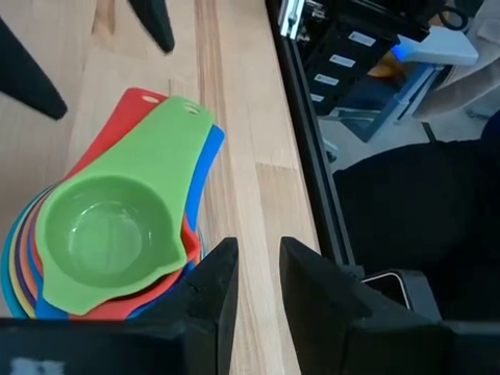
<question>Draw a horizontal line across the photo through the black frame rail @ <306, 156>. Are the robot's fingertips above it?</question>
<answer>No.</answer>
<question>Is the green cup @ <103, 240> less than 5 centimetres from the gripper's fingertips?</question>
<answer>No</answer>
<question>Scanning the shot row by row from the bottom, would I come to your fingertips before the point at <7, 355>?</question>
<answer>No.</answer>
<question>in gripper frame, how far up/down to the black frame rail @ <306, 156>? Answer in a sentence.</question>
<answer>Shift 2.2 centimetres down.</answer>
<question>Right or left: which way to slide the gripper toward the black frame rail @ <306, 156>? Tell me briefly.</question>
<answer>Right for the black frame rail @ <306, 156>.</answer>
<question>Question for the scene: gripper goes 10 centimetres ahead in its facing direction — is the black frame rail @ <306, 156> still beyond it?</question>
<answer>Yes</answer>
